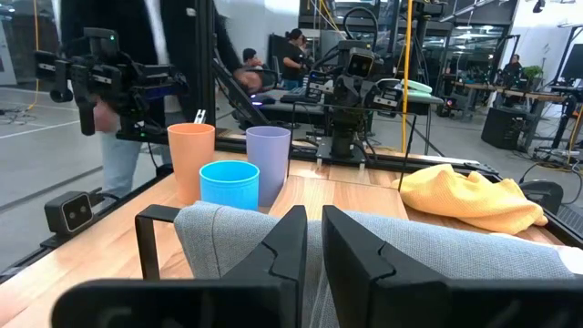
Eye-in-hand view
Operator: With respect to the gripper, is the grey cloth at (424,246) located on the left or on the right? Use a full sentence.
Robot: In this image, the grey cloth at (424,246) sits on the gripper's right.
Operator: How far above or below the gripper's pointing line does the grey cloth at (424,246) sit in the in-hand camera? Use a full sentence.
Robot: The up/down offset of the grey cloth at (424,246) from the tool axis, in the gripper's frame, is 0.7 cm down.
